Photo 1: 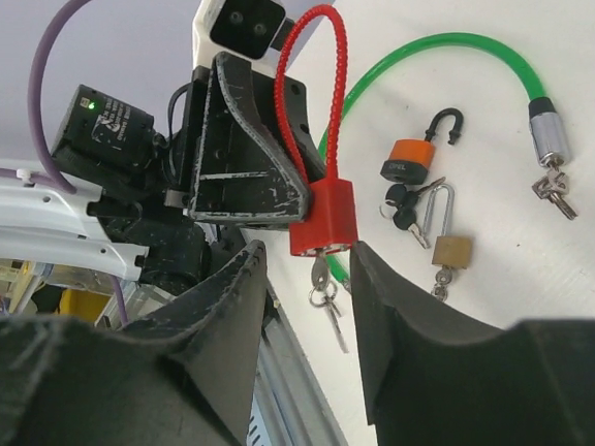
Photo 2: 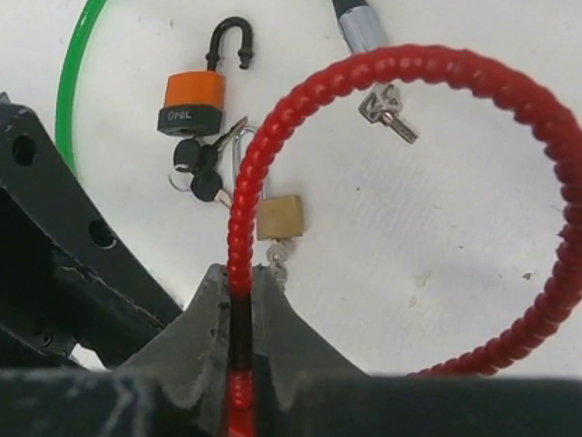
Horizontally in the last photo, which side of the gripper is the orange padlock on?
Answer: left
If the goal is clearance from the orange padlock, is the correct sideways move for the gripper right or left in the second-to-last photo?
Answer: left
